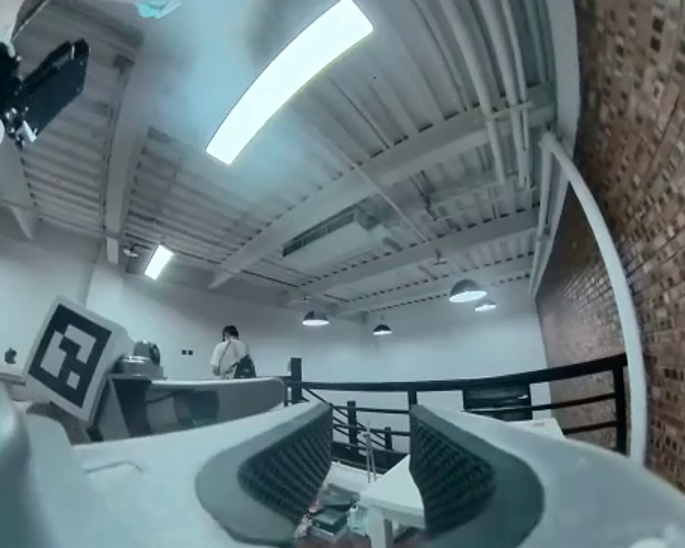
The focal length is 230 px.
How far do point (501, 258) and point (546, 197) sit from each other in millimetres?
2942

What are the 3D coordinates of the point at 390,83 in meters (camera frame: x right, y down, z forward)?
(0.317, -1.454, 1.450)

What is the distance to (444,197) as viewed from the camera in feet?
7.84

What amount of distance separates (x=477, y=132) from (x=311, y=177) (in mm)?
1658

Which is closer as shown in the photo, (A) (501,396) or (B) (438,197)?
(B) (438,197)

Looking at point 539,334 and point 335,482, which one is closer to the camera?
point 335,482

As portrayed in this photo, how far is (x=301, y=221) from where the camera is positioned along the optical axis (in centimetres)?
262.9

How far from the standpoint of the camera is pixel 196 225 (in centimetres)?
308.2

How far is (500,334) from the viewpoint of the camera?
498.6 cm

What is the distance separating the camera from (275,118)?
172.7 cm

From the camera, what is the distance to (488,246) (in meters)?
3.79

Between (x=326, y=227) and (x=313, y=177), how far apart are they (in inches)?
27.13

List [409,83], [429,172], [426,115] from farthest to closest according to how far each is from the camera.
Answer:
[429,172] → [426,115] → [409,83]

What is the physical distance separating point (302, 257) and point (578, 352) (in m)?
3.96

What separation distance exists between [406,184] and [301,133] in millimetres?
1251

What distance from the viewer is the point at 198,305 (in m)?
4.28

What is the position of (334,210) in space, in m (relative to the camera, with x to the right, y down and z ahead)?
(-0.094, -0.674, 2.410)

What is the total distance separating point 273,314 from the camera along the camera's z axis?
5.50m

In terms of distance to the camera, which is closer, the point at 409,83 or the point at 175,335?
the point at 409,83

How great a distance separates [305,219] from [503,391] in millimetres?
6655

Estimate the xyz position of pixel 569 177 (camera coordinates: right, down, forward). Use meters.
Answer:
(1.440, -0.670, 1.009)

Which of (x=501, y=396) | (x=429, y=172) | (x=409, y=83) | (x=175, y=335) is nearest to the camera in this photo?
(x=409, y=83)

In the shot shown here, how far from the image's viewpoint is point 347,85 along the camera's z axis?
148.5cm
